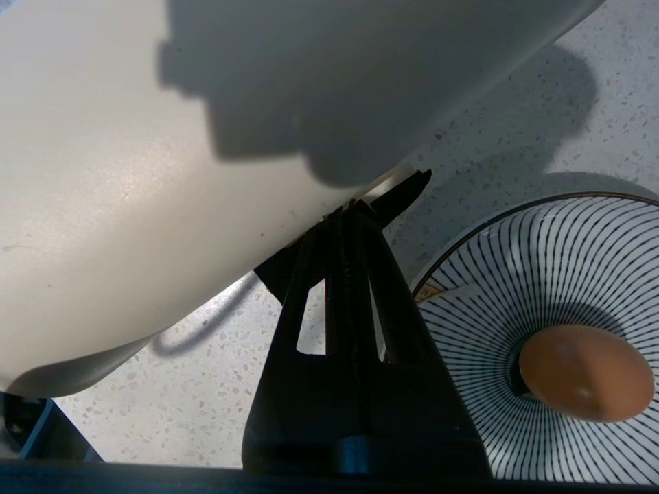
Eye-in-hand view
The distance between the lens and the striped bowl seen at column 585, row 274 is 22.0 cm.
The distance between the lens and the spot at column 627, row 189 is 23.2 cm.
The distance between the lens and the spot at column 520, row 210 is 20.2 cm.
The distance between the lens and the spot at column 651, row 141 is 22.8 cm.
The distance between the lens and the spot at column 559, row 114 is 22.3 cm.
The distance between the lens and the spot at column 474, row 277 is 21.4 cm.
